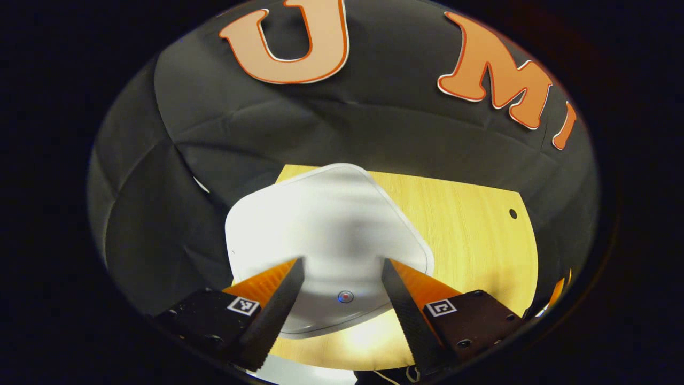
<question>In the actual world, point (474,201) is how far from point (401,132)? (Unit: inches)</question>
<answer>~17.3 in.</answer>
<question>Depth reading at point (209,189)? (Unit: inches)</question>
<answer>~24.0 in.</answer>
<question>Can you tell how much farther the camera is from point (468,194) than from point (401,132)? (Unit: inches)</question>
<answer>~5.6 in.</answer>
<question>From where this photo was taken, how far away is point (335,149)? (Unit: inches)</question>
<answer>~19.5 in.</answer>
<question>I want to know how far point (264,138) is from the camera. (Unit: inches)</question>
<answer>~18.1 in.</answer>
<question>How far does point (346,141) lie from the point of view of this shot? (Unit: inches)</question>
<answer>~18.1 in.</answer>
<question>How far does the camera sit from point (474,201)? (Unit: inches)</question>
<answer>~20.3 in.</answer>
